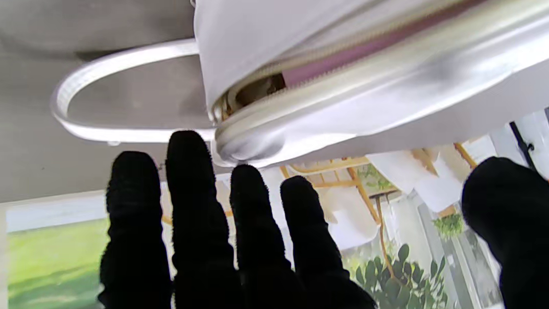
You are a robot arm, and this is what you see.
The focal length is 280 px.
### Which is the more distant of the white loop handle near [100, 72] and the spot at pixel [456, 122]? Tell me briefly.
The spot at pixel [456, 122] is the farther one.

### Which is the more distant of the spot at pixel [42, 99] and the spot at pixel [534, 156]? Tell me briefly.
The spot at pixel [534, 156] is the farther one.

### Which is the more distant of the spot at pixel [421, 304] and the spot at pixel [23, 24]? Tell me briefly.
The spot at pixel [421, 304] is the farther one.

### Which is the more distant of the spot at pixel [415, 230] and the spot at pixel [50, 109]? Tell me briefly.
The spot at pixel [415, 230] is the farther one.

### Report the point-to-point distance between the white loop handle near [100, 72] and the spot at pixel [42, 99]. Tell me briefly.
Close to 5.3 centimetres.

